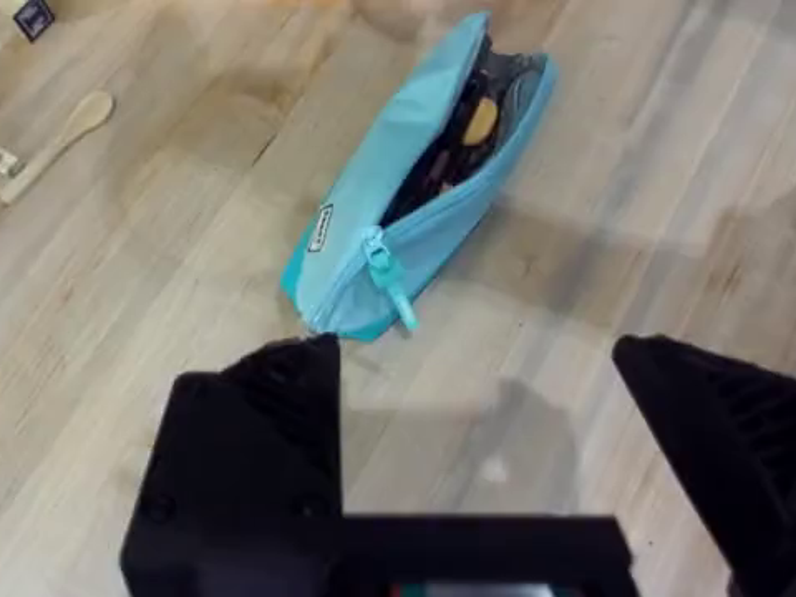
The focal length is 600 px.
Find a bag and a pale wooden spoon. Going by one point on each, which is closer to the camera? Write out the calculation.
Bag: pixel (433, 163), depth ≈ 38.3 cm
Pale wooden spoon: pixel (93, 108), depth ≈ 46.1 cm
Compare the depths: 38.3 < 46.1
Closer to the camera: bag
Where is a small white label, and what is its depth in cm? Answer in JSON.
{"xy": [319, 237], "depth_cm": 38.2}
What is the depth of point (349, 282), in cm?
34.2
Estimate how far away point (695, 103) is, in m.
0.458
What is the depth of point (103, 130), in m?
0.459
